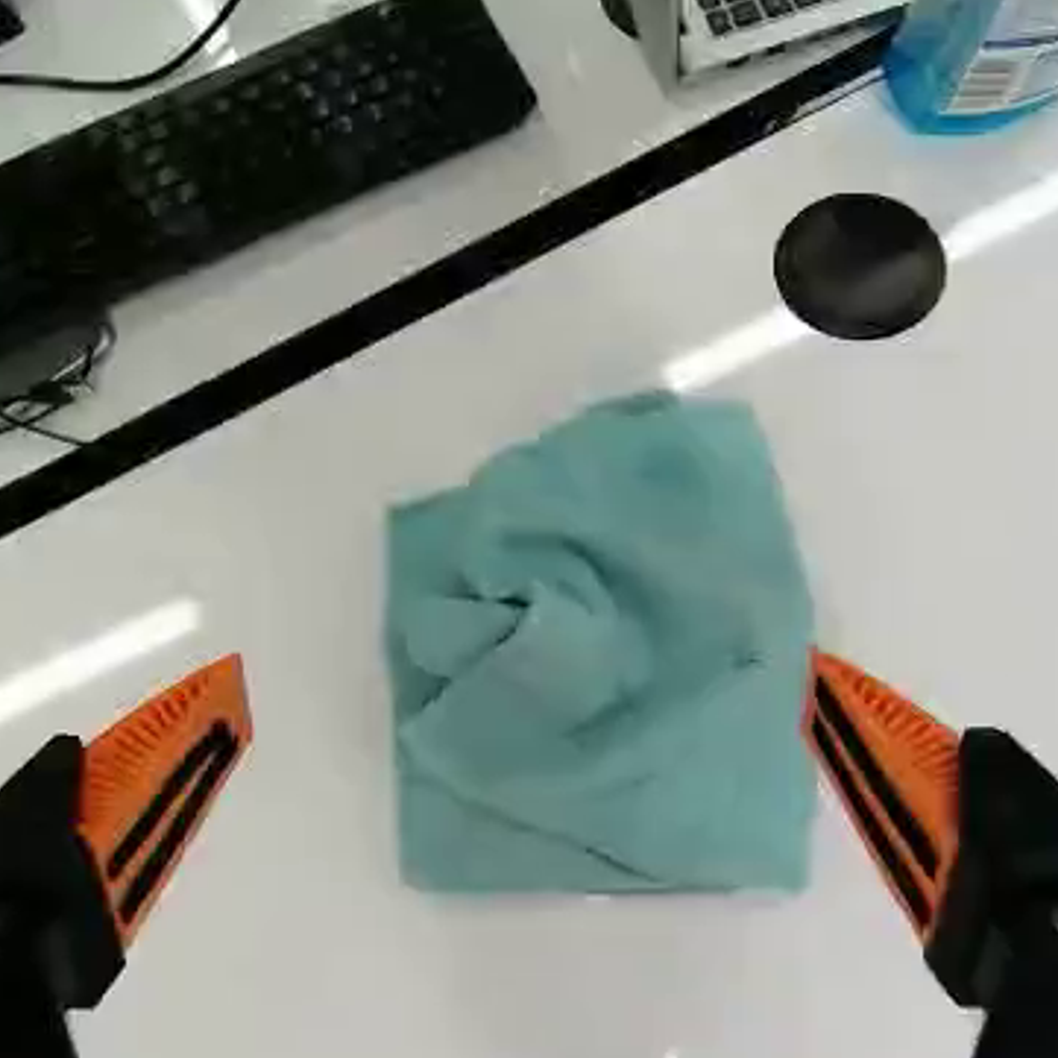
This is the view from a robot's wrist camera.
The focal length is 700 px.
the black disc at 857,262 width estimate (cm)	9.0
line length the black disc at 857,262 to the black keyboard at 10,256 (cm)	48.6
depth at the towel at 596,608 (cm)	30.9
